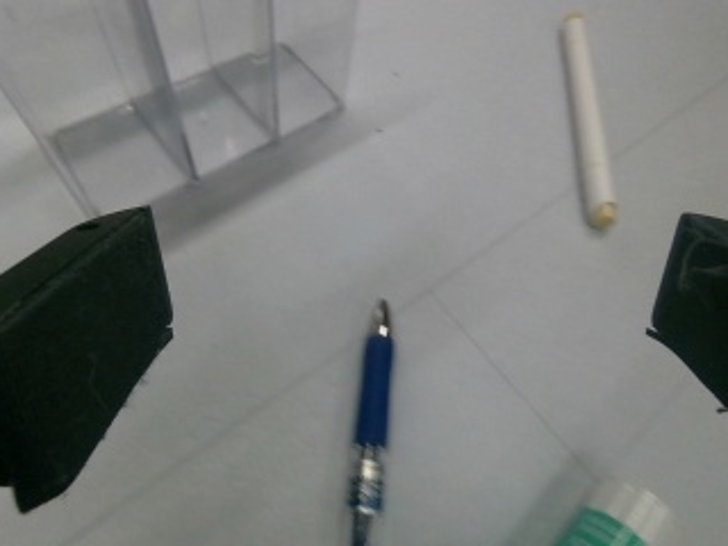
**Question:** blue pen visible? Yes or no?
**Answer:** Yes

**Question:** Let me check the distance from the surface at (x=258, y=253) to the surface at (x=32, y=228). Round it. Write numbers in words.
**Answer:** Nine centimetres

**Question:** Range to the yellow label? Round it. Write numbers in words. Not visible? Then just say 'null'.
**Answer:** null

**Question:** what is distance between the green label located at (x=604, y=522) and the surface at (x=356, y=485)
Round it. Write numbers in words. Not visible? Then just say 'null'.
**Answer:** Eight centimetres

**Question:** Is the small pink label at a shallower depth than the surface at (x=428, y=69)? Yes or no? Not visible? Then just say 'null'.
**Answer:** null

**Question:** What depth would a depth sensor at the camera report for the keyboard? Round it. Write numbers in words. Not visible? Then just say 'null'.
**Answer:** null

